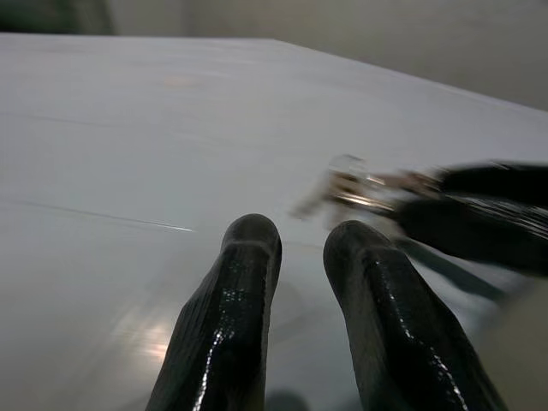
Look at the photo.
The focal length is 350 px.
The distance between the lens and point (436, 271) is 158 millimetres.
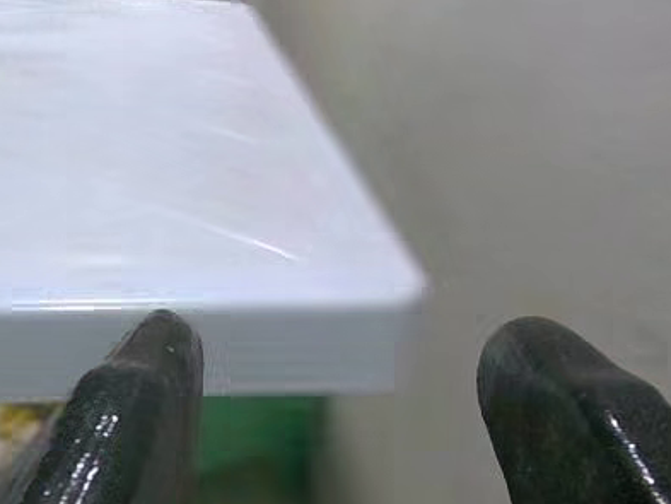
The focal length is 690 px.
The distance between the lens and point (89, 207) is 323 millimetres.
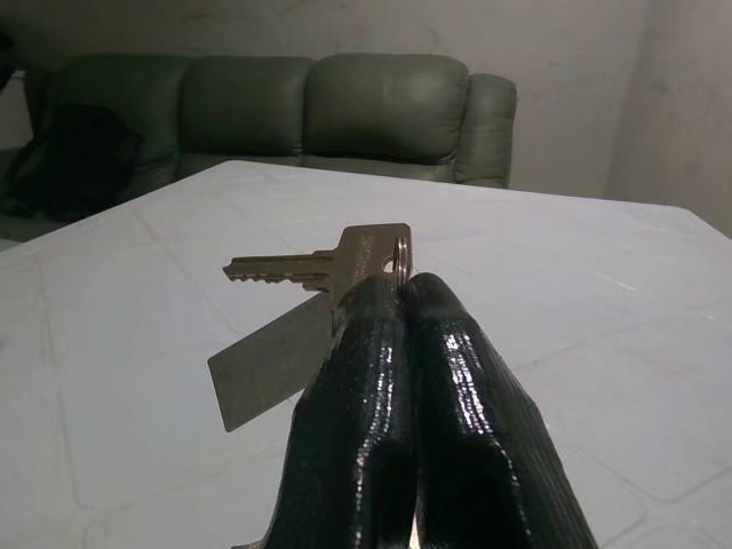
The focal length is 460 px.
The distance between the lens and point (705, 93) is 985 millimetres.
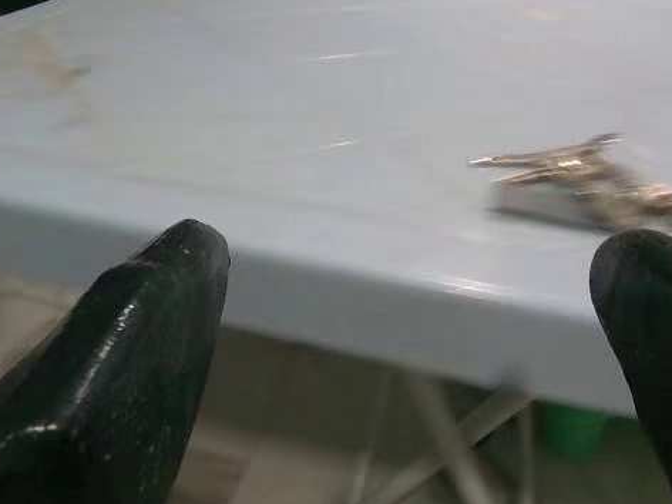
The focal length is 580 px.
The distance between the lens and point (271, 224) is 210 millimetres.
